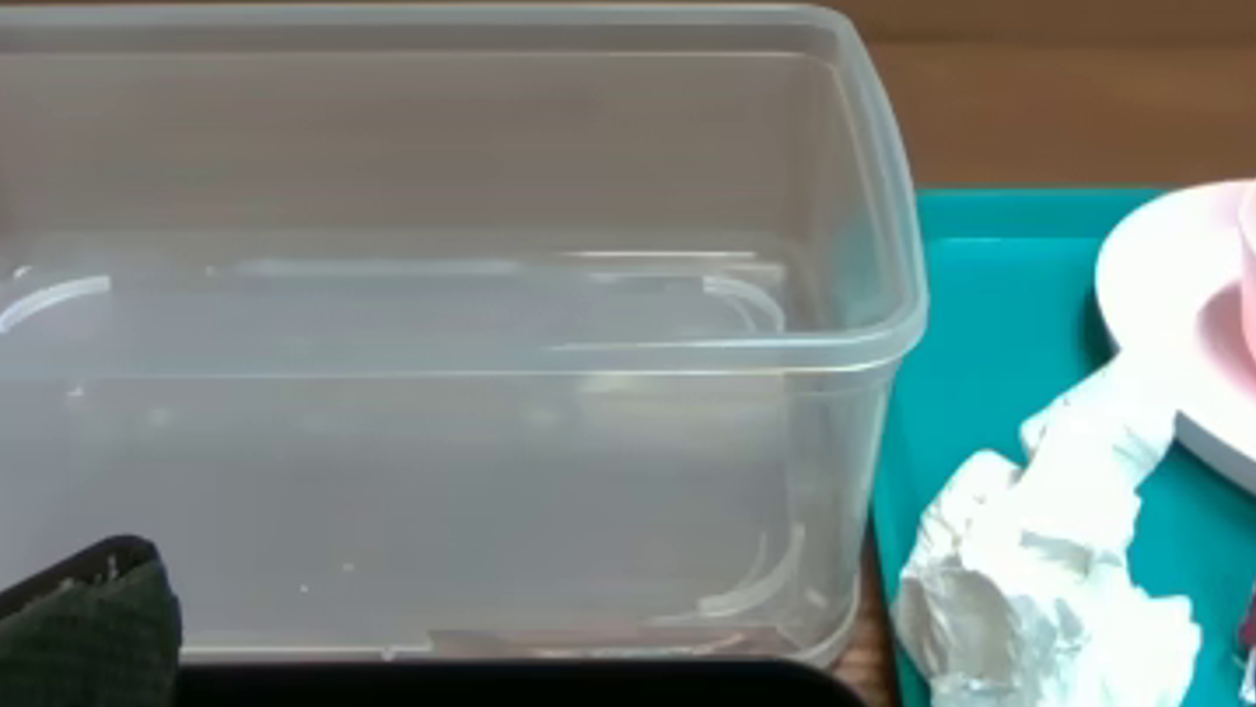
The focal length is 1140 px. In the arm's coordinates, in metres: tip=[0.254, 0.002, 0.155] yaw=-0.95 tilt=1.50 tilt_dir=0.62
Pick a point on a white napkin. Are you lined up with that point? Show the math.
White napkin: at (1051, 652)
Spot straight below the gripper: below the image
Offset right in the image ≈ 0.065 m
Offset up in the image ≈ 0.081 m
Image right, in the arm's axes = (cos(yaw), sin(yaw)) = (cos(-0.95), sin(-0.95)) = (0.582, -0.813)
Image up, in the arm's axes = (-sin(yaw), cos(yaw)) = (0.813, 0.582)
Move = offset right * image right + offset up * image up = 0.065 * (0.582, -0.813) + 0.081 * (0.813, 0.582) = (0.104, -0.006) m
Goal = tip + move = (0.254, 0.002) + (0.104, -0.006) = (0.358, -0.004) m
Length of the move = sqrt(0.104^2 + (-0.006)^2) = 0.104 m
Lined up (within 0.02 m)? 0.104 >= 0.02, so no
